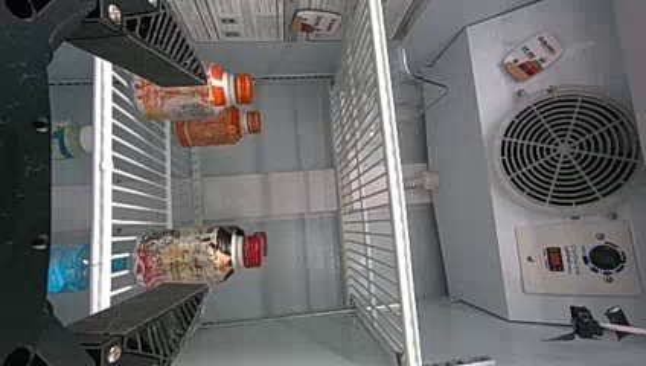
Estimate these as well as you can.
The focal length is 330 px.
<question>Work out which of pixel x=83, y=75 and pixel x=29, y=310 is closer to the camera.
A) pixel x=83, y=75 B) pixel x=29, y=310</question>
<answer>B</answer>
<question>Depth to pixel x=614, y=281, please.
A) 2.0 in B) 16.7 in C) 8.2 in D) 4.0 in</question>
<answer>B</answer>
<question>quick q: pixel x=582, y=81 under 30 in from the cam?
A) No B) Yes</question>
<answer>B</answer>
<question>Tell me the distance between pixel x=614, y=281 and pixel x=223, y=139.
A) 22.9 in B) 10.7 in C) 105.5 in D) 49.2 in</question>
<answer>A</answer>
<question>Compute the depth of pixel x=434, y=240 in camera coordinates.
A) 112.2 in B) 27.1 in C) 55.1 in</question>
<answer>B</answer>
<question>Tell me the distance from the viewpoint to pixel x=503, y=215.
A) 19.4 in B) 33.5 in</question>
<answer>A</answer>
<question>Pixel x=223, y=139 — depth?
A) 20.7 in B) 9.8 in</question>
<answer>A</answer>
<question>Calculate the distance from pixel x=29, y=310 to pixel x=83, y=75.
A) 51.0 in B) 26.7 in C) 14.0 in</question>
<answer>B</answer>
